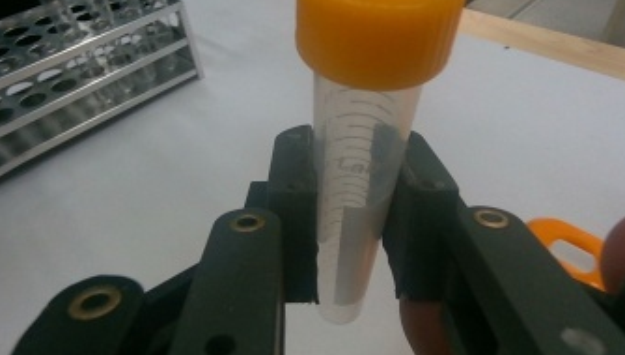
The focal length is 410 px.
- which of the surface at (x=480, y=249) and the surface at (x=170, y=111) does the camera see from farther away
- The surface at (x=170, y=111).
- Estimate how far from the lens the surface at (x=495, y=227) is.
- 71 millimeters.
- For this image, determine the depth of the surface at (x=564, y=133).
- 293 millimeters.
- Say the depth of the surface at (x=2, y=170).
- 292 millimeters.
